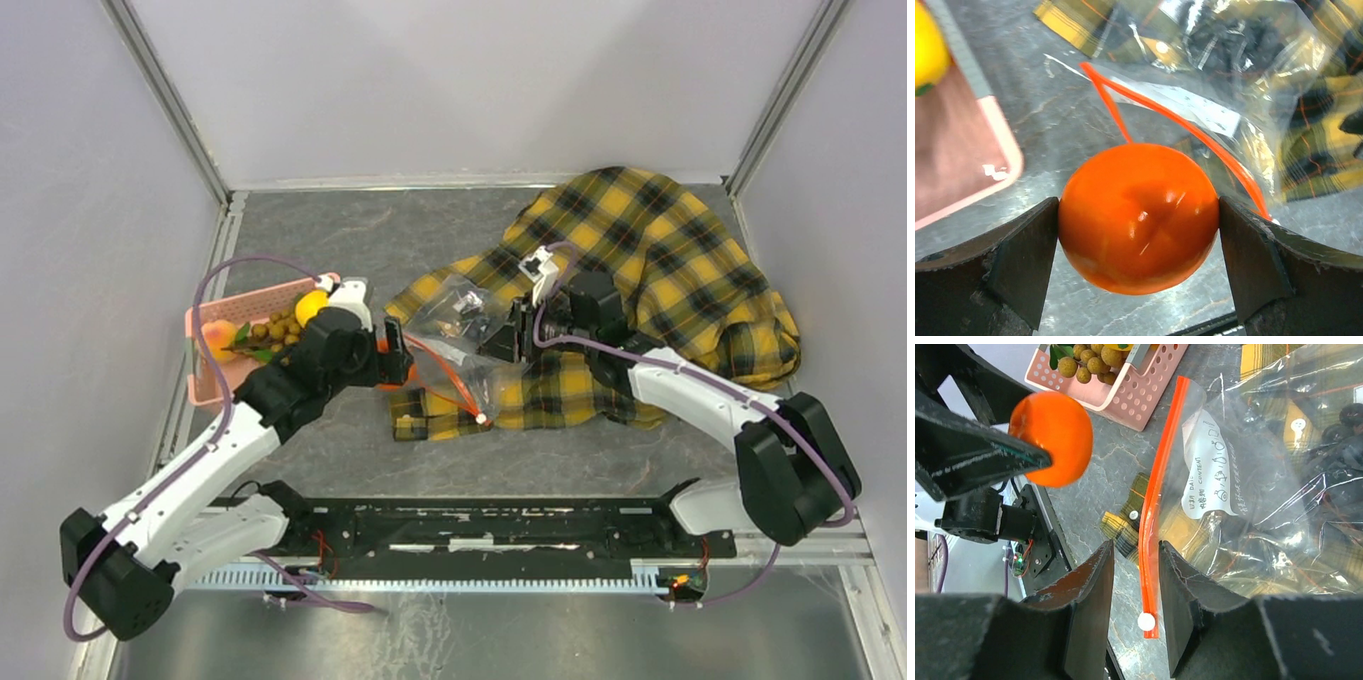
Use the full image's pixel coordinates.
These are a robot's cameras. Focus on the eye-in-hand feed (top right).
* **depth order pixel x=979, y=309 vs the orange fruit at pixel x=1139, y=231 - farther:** orange fruit at pixel x=1139, y=231
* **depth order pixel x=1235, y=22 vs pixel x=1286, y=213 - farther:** pixel x=1286, y=213
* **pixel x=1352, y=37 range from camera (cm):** 38.3
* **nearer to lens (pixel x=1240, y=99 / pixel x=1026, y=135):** pixel x=1026, y=135
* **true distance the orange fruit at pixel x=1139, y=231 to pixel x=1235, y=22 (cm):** 28.1
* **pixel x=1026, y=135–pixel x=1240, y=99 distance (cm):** 24.4
